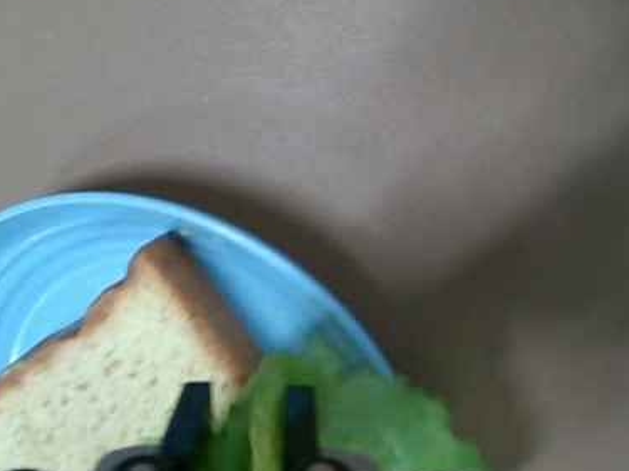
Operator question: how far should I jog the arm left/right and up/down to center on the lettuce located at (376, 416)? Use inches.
right: 1.2 / up: 0.1
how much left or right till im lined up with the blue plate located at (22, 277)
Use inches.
left: 3.3
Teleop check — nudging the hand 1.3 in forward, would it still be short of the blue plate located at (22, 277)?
yes
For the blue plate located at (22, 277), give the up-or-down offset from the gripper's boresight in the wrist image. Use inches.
up: 0.8
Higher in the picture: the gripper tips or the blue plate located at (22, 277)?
the blue plate located at (22, 277)
